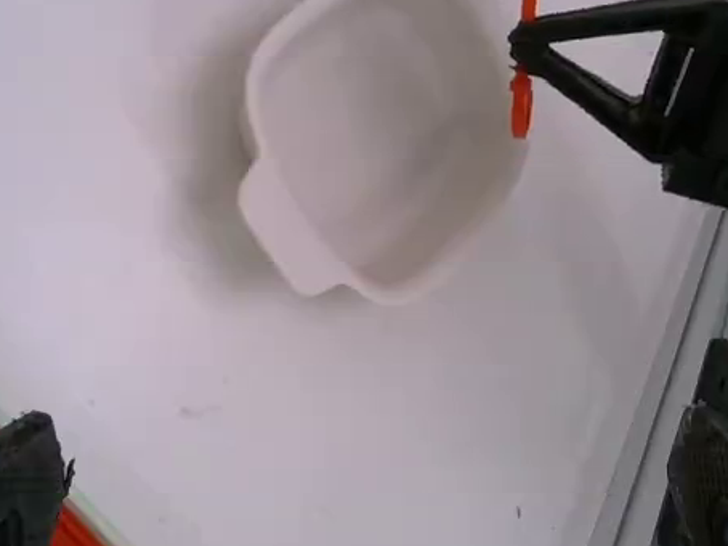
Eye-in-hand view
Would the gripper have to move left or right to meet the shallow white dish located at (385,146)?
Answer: Relative to the gripper, the shallow white dish located at (385,146) is on the right.
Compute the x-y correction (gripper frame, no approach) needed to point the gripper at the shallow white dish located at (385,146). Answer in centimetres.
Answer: Aligning the claw with the shallow white dish located at (385,146) in the gripper's own frame takes 1.1 cm to the right and 4.9 cm down.
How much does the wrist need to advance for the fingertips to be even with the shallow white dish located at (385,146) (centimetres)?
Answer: In the gripper's forward direction, the gap from the tips to the shallow white dish located at (385,146) measures 26.7 cm.
